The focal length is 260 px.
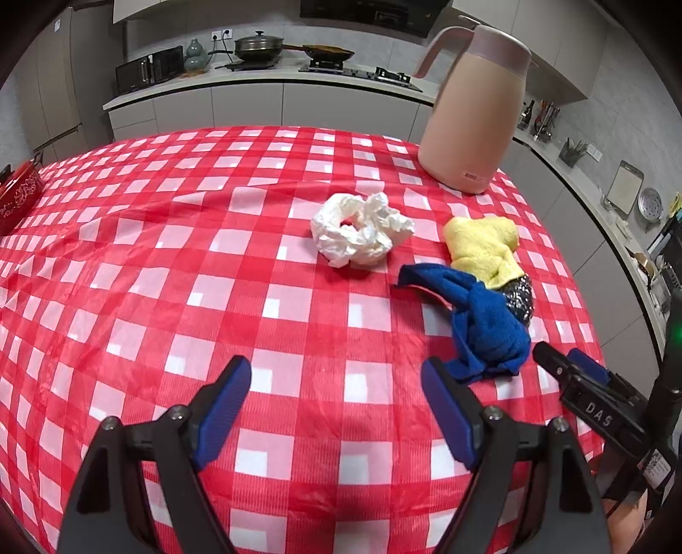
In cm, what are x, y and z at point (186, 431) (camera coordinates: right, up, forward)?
(-4.8, -4.6, 6.6)

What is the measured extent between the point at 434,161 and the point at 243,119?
1.399 m

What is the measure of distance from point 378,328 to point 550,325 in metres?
0.212

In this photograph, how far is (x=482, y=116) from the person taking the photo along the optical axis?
234 mm

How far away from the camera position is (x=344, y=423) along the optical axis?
14.8 cm

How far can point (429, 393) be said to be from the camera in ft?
0.338

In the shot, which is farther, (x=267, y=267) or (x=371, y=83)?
(x=371, y=83)

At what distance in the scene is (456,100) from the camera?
0.790 feet

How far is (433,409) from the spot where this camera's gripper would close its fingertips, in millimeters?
57

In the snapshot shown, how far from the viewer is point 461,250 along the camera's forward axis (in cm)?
21.5

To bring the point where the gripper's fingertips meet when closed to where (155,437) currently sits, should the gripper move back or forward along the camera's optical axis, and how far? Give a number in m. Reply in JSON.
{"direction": "back", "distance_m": 0.073}

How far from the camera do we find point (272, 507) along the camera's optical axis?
0.111 meters

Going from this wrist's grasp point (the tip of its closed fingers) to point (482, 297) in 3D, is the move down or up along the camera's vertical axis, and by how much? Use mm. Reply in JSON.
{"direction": "up", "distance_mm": 30}

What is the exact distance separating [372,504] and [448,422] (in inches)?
3.63

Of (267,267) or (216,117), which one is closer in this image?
(267,267)

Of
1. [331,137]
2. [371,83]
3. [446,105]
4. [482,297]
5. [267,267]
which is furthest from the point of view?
[371,83]

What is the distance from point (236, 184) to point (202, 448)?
0.281m

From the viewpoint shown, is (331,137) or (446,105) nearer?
(446,105)

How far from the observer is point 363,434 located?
0.145m

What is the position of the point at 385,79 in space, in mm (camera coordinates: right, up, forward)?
(313, 1245, 1142)

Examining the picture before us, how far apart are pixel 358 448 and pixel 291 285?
0.128 meters

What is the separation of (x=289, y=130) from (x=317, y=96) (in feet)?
3.583

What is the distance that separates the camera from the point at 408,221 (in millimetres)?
196

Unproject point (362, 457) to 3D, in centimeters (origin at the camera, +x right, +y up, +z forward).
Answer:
(1.9, -10.3, 13.6)

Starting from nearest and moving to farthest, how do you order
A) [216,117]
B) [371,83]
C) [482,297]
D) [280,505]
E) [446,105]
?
[280,505]
[482,297]
[446,105]
[371,83]
[216,117]

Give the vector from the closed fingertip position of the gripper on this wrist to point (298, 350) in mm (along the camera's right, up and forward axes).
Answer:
(-23, -6, 42)

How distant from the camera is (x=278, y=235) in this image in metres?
0.231
